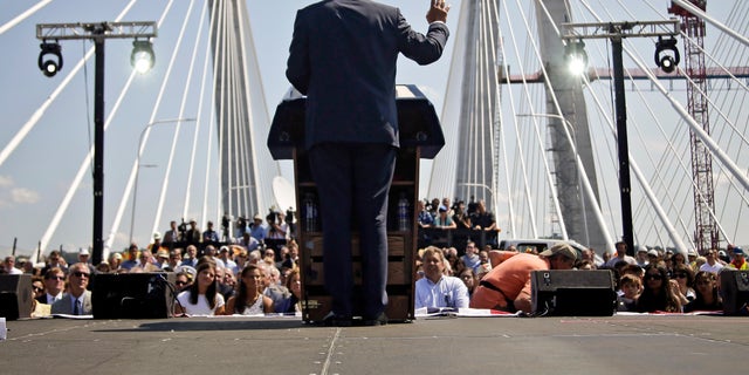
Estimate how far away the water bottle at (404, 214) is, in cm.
625.0
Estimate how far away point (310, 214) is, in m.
6.211
